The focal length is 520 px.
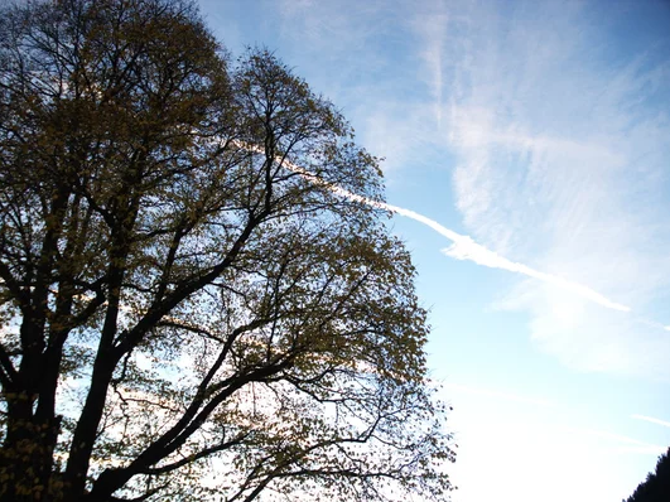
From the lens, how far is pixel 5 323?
1235cm

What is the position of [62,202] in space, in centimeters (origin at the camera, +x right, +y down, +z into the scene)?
(-724, -129, 1356)

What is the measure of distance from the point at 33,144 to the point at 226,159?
16.8ft

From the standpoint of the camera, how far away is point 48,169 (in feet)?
39.1

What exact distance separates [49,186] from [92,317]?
4.77 metres

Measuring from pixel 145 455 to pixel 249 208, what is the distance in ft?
22.7

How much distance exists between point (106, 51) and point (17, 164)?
471 cm

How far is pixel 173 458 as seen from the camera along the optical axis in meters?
16.1

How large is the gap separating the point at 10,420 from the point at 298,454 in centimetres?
701

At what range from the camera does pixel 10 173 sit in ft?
38.7

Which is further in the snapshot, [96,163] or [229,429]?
[229,429]

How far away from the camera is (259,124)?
1500 centimetres

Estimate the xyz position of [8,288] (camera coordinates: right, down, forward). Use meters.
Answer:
(-8.05, 0.92, 12.54)

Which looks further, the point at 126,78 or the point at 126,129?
the point at 126,78

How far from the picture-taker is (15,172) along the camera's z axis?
11.9 m

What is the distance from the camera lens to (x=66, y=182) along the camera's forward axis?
12138mm

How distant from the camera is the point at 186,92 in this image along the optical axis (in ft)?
49.3

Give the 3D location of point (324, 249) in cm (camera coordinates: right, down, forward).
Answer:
(-29, -5, 1473)

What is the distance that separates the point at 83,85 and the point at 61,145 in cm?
301

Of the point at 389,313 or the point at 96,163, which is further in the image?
the point at 389,313

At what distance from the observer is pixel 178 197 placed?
1296 cm
